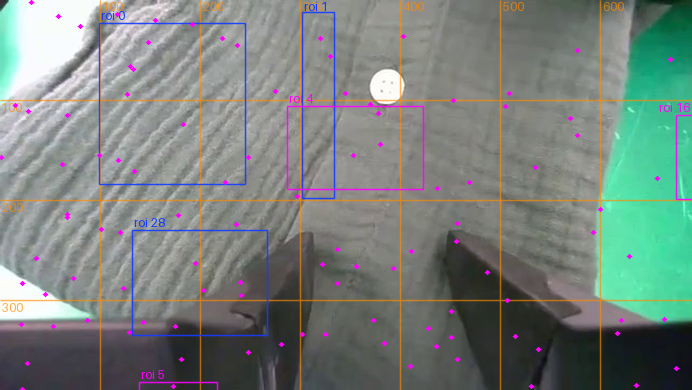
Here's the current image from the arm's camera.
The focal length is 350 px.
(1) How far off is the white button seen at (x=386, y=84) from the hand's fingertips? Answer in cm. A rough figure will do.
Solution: 6 cm
